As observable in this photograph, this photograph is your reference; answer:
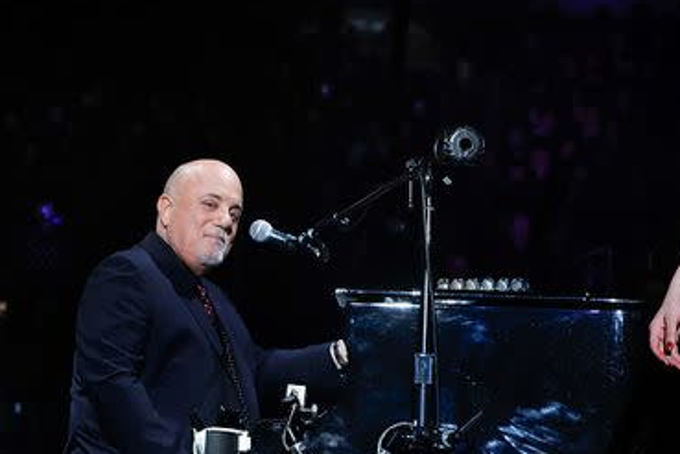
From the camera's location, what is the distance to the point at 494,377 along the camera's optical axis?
21.1 feet

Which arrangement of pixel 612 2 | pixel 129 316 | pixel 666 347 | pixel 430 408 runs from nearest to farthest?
pixel 666 347 < pixel 430 408 < pixel 129 316 < pixel 612 2

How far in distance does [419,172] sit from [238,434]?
1.07 m

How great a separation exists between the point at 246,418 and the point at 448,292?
4.84ft

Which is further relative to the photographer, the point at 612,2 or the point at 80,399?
the point at 612,2

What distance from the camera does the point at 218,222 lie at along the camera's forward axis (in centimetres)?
839

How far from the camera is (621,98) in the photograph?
1497cm

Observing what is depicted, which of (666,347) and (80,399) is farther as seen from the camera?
(80,399)

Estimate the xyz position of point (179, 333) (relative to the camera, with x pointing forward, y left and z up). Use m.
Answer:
(7.69, 0.45, -0.30)

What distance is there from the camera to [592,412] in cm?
641

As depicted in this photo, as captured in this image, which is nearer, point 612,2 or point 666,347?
point 666,347

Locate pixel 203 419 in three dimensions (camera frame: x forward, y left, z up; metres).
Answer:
(7.64, 0.38, -0.54)

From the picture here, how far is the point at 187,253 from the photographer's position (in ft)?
27.4

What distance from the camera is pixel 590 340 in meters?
6.45

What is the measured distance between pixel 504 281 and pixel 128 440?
1.18 metres

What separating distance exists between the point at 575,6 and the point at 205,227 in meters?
10.5

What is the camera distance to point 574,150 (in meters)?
13.7

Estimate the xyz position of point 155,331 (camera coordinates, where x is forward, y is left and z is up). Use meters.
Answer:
(7.67, 0.52, -0.29)

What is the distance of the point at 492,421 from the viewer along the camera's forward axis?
641cm

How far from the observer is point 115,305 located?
297 inches

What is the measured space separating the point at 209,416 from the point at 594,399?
164cm

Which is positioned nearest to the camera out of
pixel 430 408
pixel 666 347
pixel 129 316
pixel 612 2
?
pixel 666 347

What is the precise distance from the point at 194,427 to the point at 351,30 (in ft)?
34.6
